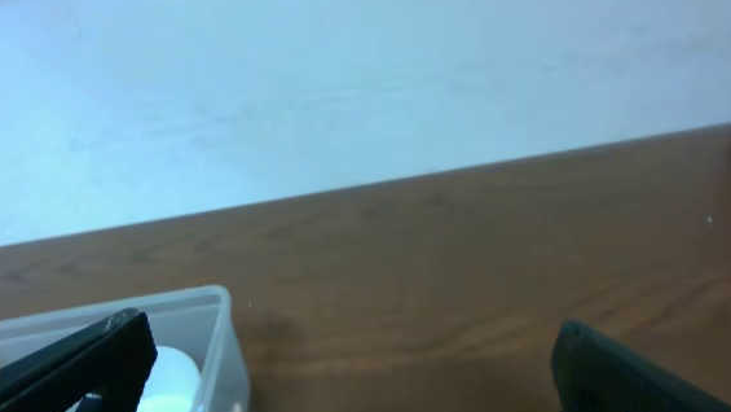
Given the spot at pixel column 509, row 323 and the spot at pixel column 111, row 115, the farther one from the lens is the spot at pixel column 111, row 115.
Given the spot at pixel column 722, row 345 and the spot at pixel column 247, row 86, the farther one from the lens is the spot at pixel column 247, row 86.
The estimated depth of the spot at pixel column 440, row 78 from the camera is 58.7 cm.
A string stretched from the spot at pixel column 440, row 78 to the spot at pixel column 664, row 165 would measure 31.6 cm.
The vector from the spot at pixel column 349, row 93 to the spot at pixel column 247, row 86 has a length of 14.4 cm.
